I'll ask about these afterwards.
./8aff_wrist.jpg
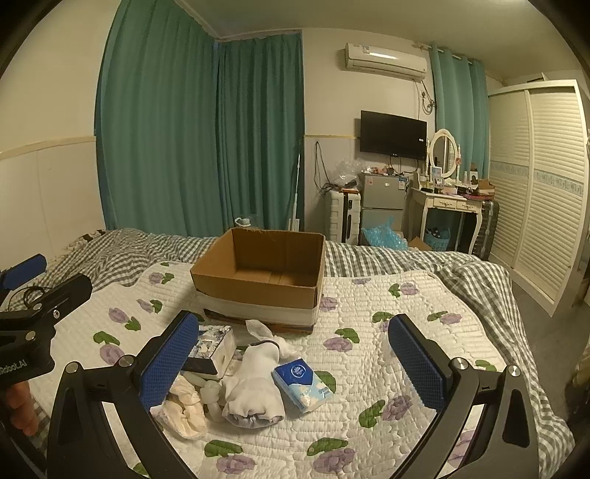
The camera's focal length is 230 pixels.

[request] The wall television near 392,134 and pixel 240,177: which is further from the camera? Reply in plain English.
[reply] Pixel 240,177, it's more distant.
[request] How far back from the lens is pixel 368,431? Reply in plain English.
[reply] Maybe 0.20 m.
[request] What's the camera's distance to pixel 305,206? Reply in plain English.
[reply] Estimated at 2.32 m.
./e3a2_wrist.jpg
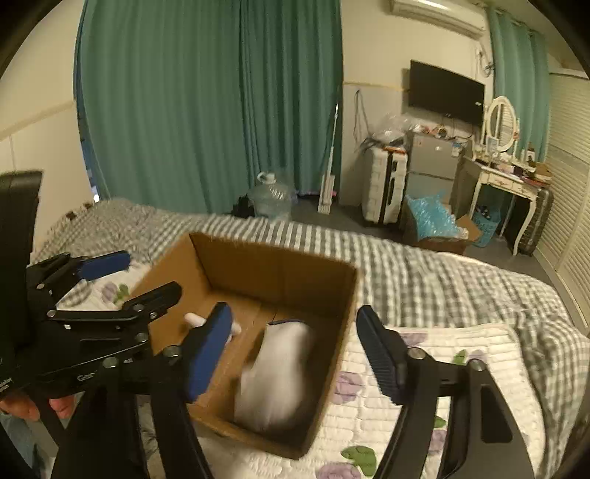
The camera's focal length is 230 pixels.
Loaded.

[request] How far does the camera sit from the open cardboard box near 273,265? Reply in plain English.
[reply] I'd say 0.26 m.
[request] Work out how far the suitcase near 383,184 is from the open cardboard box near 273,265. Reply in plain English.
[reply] About 1.49 m apart.
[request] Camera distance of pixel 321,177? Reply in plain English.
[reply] Its depth is about 2.06 m.
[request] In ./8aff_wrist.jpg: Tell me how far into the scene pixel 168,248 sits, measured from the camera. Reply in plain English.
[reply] Depth: 0.68 m.
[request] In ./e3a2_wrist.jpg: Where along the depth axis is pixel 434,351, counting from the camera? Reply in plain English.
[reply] The depth is 0.24 m.
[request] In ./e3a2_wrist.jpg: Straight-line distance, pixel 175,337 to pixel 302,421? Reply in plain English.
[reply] Close to 0.20 m.
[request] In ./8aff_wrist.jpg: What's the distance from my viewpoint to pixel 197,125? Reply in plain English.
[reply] Depth: 1.69 m.
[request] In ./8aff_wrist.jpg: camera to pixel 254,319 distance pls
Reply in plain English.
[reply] That's 0.38 m.
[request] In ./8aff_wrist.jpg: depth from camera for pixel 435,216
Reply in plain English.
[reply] 2.05 m from the camera.
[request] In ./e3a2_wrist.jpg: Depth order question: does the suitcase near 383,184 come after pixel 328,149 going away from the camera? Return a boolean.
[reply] False
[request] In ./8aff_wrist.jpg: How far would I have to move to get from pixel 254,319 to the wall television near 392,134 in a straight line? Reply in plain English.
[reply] About 2.21 m, straight-line.
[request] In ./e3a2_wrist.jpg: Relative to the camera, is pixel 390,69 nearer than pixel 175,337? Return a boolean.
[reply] False
